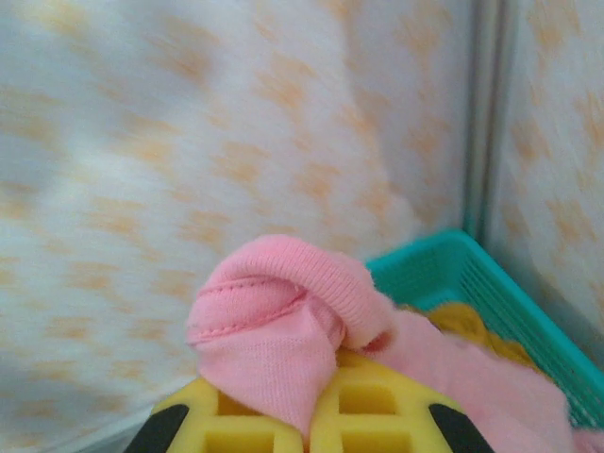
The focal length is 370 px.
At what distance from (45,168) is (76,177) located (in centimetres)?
2.5

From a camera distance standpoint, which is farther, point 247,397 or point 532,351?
point 532,351

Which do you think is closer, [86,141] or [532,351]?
[86,141]

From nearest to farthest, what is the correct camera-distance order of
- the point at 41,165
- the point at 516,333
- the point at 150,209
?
1. the point at 41,165
2. the point at 150,209
3. the point at 516,333

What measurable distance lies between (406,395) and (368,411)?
1.1 centimetres

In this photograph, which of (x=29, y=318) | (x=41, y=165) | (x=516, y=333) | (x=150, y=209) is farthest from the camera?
(x=516, y=333)

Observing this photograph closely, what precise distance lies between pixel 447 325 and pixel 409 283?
8.1 centimetres

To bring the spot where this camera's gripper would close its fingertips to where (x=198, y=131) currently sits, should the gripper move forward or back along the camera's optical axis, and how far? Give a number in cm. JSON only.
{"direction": "forward", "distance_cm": 26.0}

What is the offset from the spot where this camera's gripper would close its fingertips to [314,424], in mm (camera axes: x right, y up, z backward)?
(1, 3, 35)

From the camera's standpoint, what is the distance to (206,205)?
1.340ft

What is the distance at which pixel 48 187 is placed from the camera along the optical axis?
0.343 m

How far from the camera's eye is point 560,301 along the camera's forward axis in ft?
1.482

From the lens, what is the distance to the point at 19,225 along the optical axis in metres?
0.358

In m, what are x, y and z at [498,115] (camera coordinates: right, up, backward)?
(0.216, 0.121, -0.410)

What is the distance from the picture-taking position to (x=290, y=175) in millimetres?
416

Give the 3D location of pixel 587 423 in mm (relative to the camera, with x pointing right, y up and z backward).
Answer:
(315, -223, -410)

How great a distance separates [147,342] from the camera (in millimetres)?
521

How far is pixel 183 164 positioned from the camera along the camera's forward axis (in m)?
0.370

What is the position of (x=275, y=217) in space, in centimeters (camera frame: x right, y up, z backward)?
(-3.7, 0.7, -44.9)

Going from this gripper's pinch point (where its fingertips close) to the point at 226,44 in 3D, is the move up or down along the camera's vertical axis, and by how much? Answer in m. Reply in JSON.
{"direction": "up", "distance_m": 0.187}

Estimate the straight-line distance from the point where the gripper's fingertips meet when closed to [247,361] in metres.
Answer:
0.032

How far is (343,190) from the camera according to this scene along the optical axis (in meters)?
0.453

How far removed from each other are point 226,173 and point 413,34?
0.232 meters

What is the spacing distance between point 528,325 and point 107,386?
0.597 meters

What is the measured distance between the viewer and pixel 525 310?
0.444 m

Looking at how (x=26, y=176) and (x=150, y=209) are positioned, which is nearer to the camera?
(x=26, y=176)

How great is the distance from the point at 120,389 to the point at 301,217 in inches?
15.84
